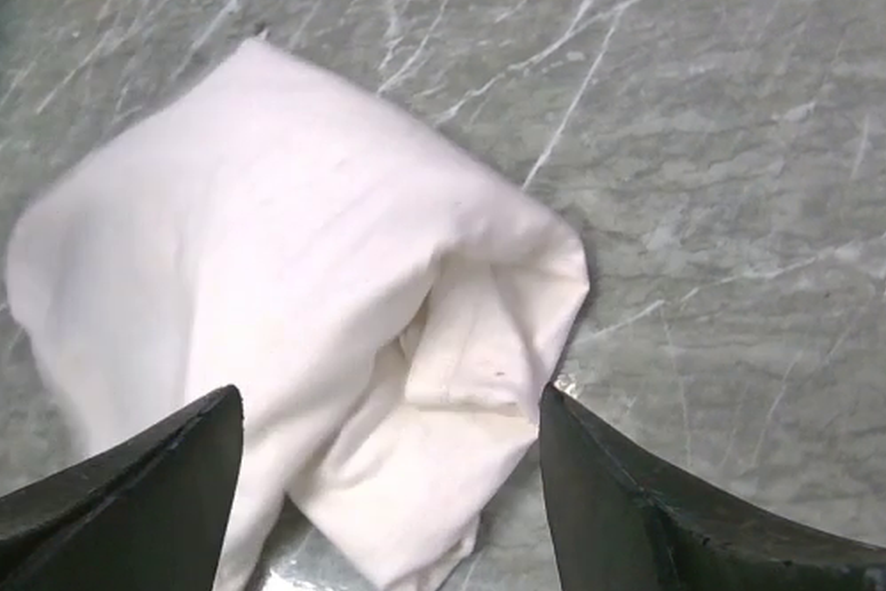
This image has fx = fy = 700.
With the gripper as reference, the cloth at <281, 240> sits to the left.
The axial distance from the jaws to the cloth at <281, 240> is 6.1 in.
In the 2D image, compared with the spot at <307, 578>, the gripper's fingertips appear higher.
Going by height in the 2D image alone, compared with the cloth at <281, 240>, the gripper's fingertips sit lower.
